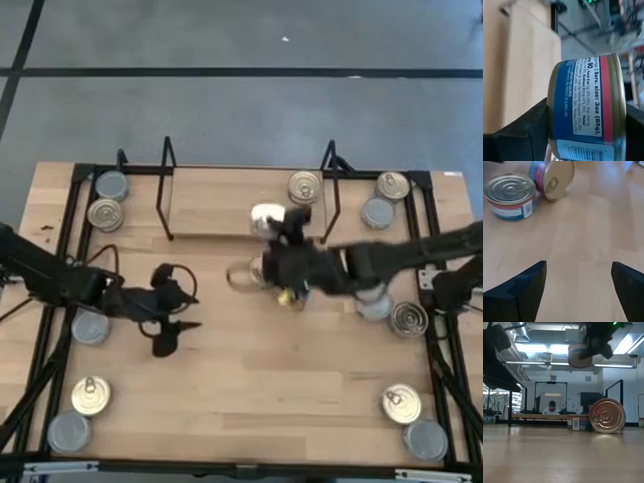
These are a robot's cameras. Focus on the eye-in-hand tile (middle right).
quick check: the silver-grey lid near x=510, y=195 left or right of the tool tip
left

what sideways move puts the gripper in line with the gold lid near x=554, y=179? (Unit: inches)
left by 1.0 in

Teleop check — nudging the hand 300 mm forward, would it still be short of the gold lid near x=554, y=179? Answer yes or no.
no

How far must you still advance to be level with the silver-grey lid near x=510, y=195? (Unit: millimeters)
about 141 mm

